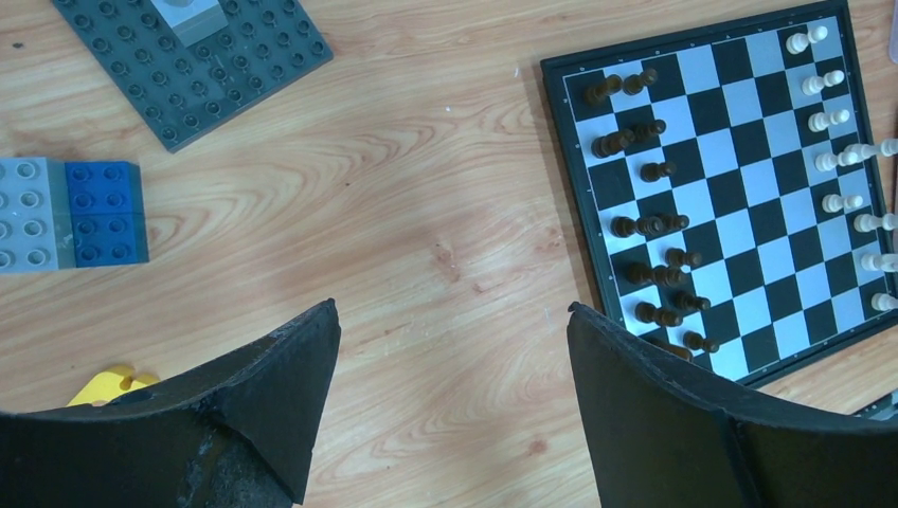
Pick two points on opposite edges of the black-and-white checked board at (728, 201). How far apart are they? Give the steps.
True size ~ 31.2 cm
Endpoints: (693, 30), (766, 381)
Size in pixels = sqrt((766 - 693)**2 + (381 - 30)**2) = 359 px
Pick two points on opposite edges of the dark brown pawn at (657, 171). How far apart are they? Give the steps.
True size ~ 2.6 cm
Endpoints: (640, 173), (674, 170)
Size in pixels = sqrt((674 - 640)**2 + (173 - 170)**2) = 34 px
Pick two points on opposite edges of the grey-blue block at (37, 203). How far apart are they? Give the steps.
True size ~ 6.2 cm
Endpoints: (37, 158), (37, 270)
Size in pixels = 270 - 158 = 112 px
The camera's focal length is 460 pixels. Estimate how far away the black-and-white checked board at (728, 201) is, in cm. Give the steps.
Depth = focal length * true size / size in pixels = 460 * 31.2 / 359 = 40.0 cm
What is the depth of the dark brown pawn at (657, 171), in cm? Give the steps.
Depth = focal length * true size / size in pixels = 460 * 2.6 / 34 = 35.2 cm
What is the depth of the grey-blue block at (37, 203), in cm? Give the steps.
Depth = focal length * true size / size in pixels = 460 * 6.2 / 112 = 25.5 cm
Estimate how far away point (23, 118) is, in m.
0.28
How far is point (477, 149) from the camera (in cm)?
35.5
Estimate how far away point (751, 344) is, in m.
0.40
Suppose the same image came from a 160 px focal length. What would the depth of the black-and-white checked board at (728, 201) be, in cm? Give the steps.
Depth = focal length * true size / size in pixels = 160 * 31.2 / 359 = 13.9 cm
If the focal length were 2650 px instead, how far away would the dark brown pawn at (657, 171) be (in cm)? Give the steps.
Depth = focal length * true size / size in pixels = 2650 * 2.6 / 34 = 202.6 cm
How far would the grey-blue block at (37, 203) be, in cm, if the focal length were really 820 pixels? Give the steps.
Depth = focal length * true size / size in pixels = 820 * 6.2 / 112 = 45.4 cm
